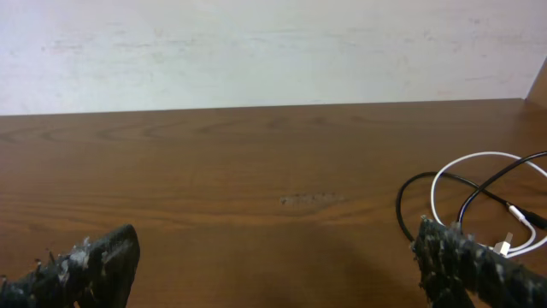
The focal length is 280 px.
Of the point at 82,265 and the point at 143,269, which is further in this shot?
the point at 143,269

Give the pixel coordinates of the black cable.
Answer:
(398, 210)

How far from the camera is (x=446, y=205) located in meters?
0.336

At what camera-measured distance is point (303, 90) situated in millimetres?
588

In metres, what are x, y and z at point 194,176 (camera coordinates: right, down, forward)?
(-0.111, 0.035, 0.403)

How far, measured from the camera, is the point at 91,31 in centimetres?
52.8

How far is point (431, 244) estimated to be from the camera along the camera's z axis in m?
0.087

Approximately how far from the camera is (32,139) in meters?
0.520

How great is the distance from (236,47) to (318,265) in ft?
1.411

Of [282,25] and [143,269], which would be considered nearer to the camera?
[143,269]

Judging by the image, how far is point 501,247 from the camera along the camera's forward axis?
0.277 m

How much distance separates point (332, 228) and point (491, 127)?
39.7 cm

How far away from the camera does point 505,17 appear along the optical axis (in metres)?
0.510

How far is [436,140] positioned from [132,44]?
58.6cm

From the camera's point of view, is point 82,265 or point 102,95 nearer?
point 82,265

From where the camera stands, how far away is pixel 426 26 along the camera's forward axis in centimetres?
52.0

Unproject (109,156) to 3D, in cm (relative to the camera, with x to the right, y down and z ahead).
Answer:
(-26.7, 0.7, 45.7)

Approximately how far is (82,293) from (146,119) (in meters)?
0.558
